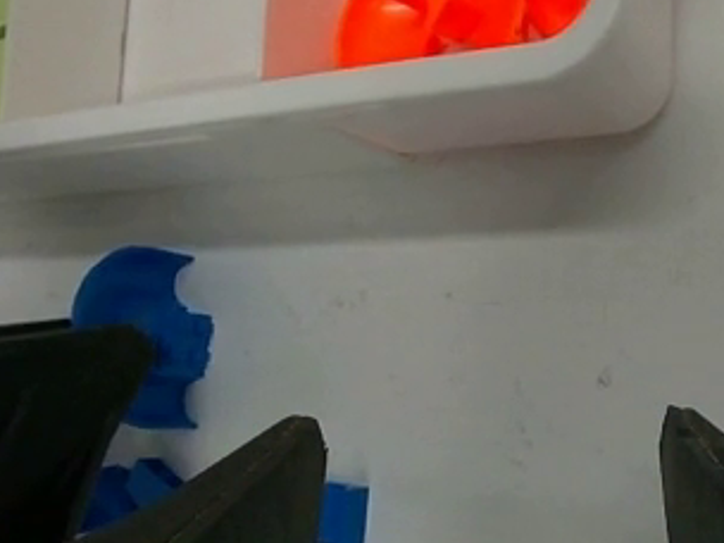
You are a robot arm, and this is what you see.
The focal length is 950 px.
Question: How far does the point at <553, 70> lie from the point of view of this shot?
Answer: 148 mm

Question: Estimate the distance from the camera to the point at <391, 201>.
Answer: 239 mm

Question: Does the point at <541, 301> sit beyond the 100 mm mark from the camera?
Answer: yes

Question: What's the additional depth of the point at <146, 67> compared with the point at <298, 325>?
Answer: 40 mm

